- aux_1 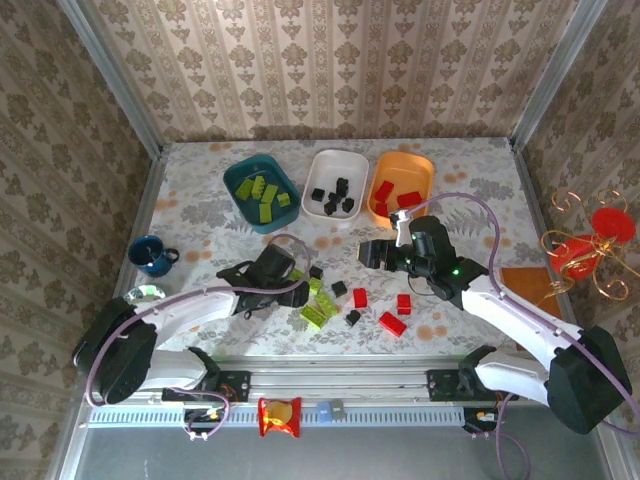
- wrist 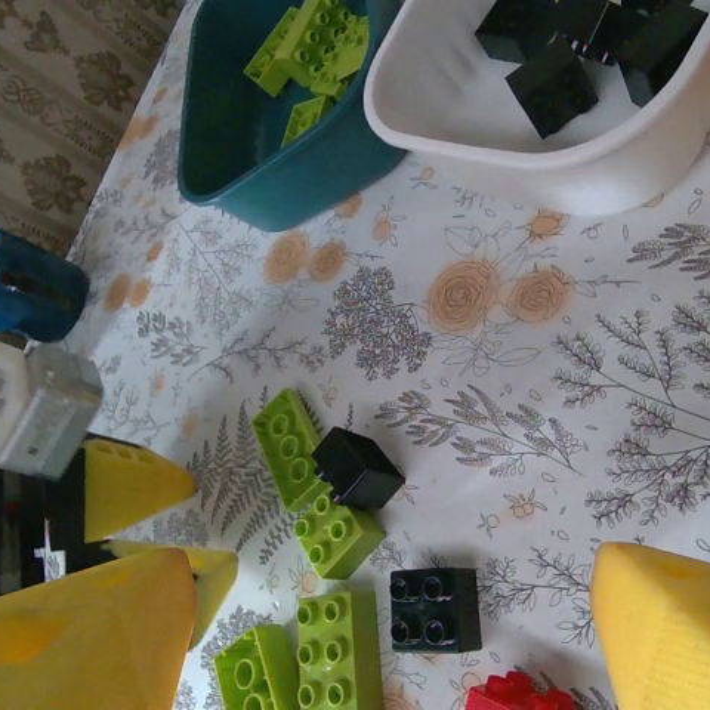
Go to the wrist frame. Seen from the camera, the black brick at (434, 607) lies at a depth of 22.9 cm.
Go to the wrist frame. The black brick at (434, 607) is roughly 3.6 cm across.
